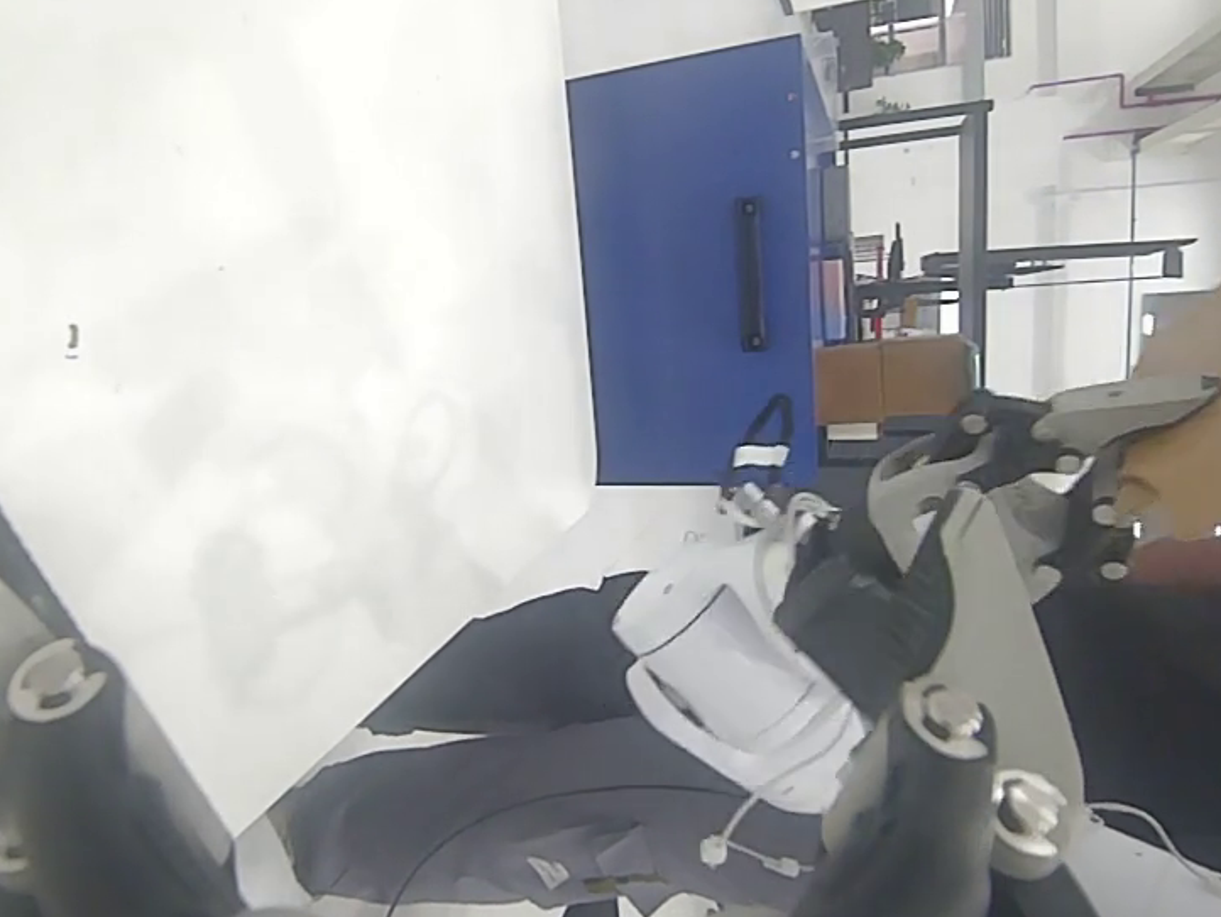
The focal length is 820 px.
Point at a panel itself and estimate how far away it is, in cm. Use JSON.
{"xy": [682, 141], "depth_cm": 72.1}
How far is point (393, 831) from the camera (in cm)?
102.2
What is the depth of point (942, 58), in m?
6.196
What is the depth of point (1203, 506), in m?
0.261
